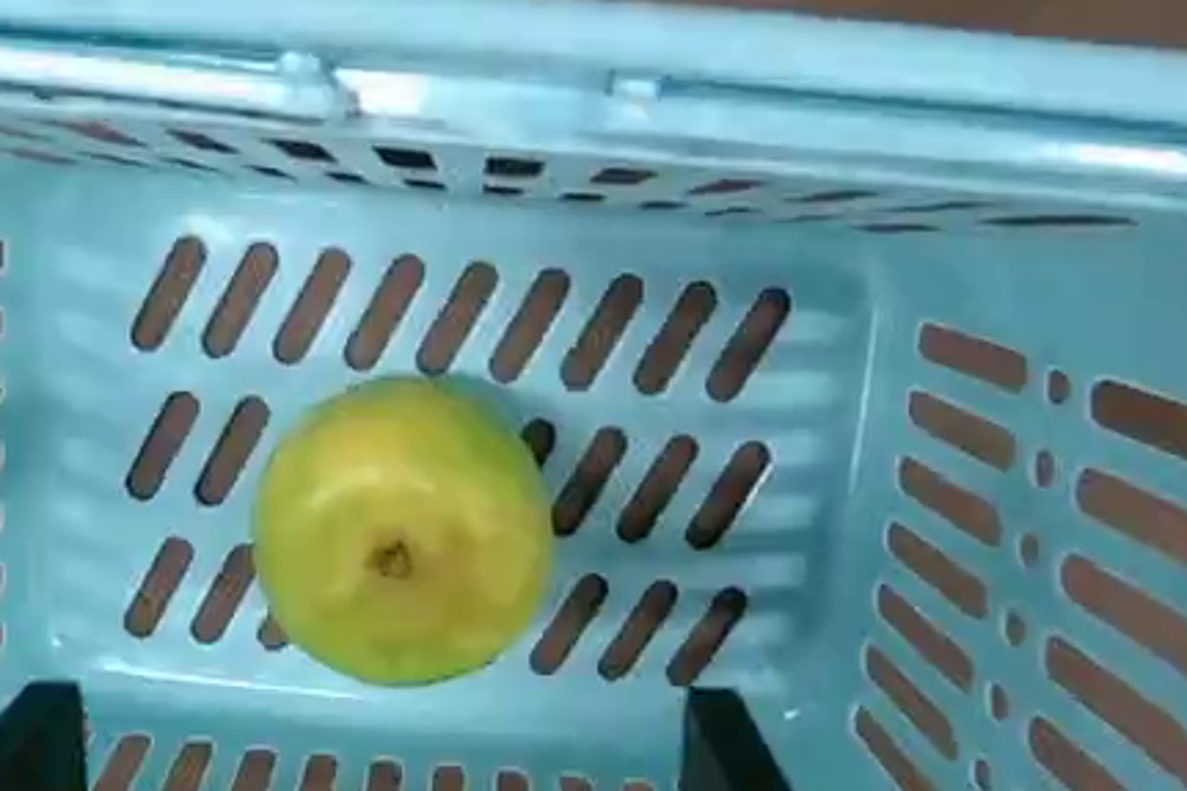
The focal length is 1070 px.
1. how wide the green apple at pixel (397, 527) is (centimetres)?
Roughly 7.7 cm.
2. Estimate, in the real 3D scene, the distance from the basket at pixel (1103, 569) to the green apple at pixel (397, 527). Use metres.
Roughly 0.155 m.
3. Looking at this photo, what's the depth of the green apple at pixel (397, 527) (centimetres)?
Roughly 26.7 cm.
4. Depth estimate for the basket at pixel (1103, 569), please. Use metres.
Roughly 0.220 m.
